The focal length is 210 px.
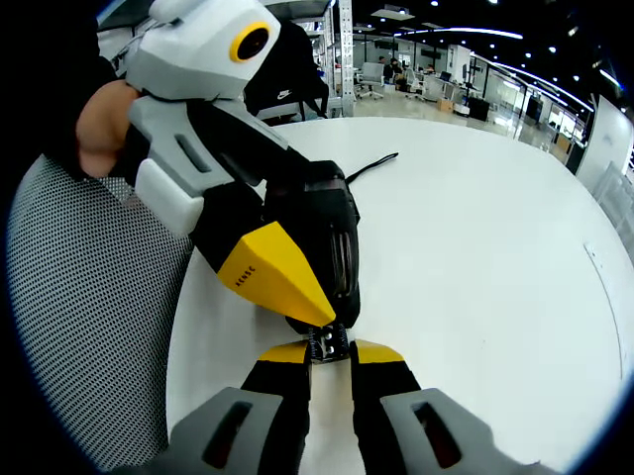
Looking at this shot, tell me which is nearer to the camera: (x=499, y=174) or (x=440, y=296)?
(x=440, y=296)

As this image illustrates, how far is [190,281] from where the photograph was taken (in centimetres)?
16.2

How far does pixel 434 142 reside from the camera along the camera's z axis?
12.83 inches

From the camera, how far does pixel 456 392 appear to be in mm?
92

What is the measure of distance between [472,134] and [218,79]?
56.7 centimetres

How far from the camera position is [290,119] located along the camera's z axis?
33.33 inches

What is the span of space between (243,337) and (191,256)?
4.18 inches

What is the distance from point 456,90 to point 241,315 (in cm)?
484.3

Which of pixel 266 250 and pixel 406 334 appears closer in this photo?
pixel 266 250

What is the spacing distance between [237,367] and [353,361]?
0.081m

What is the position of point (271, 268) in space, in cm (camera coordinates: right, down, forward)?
(-1.8, 0.8, 7.1)

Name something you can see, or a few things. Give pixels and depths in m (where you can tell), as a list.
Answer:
- grey mesh chair seat (90, 328)
- tape measure (322, 238): 0.092 m
- blade (329, 342): 0.112 m

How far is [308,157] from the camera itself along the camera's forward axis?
28.8 cm

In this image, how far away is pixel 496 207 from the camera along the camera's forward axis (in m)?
0.203

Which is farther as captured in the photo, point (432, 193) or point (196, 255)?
point (432, 193)

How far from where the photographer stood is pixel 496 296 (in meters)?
0.131

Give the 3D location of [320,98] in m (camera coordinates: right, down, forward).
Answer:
(-0.019, -0.657, 0.785)

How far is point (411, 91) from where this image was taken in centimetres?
353.2
